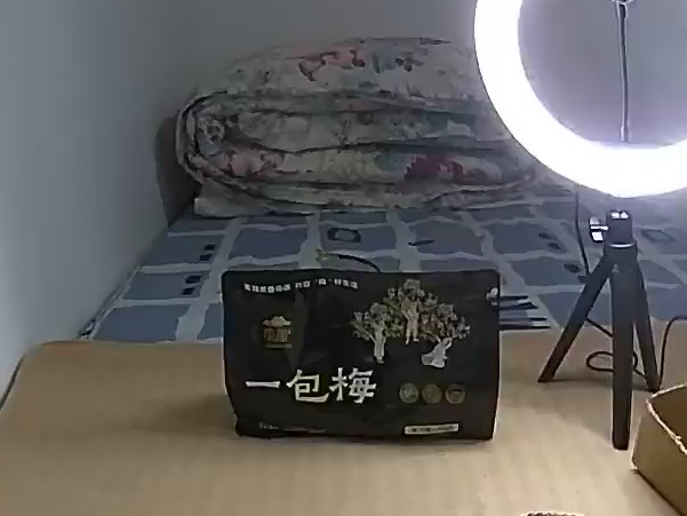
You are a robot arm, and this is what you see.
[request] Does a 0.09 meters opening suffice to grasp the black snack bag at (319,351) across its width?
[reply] No
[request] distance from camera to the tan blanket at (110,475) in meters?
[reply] 0.580 meters
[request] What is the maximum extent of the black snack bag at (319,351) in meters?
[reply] 0.236 meters
